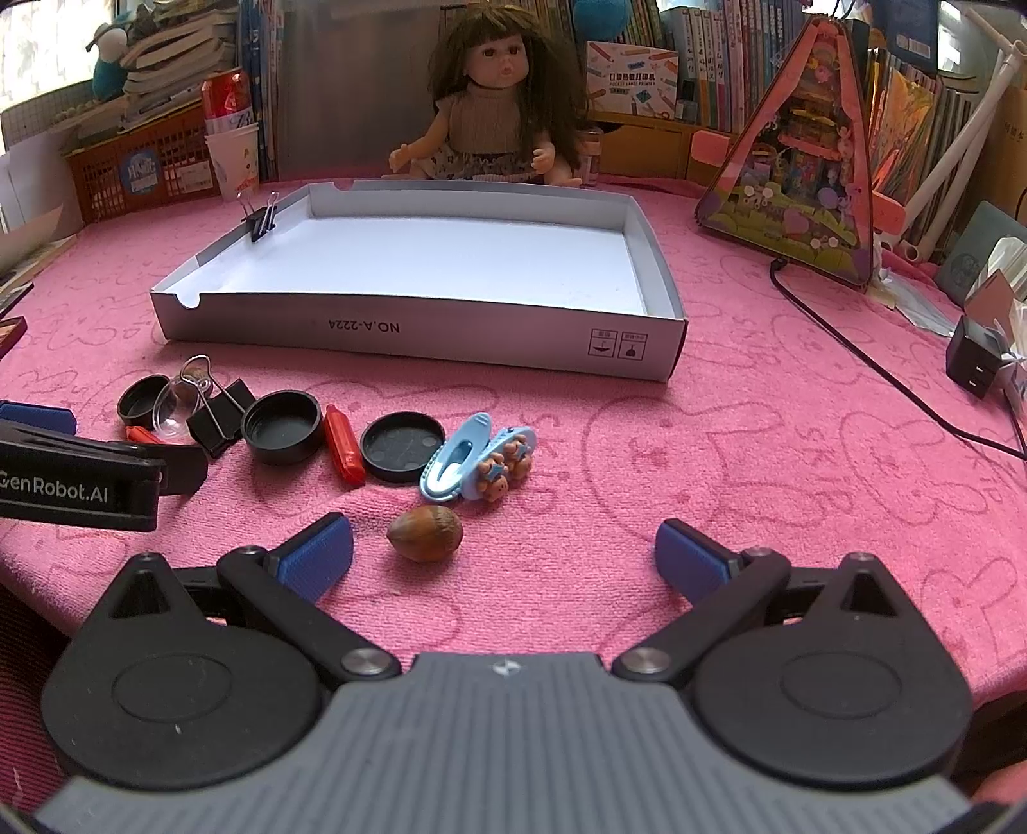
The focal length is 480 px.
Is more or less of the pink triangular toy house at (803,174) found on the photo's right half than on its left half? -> More
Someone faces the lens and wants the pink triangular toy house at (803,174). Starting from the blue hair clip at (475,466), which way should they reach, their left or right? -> Left
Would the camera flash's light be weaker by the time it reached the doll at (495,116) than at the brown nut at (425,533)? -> Yes
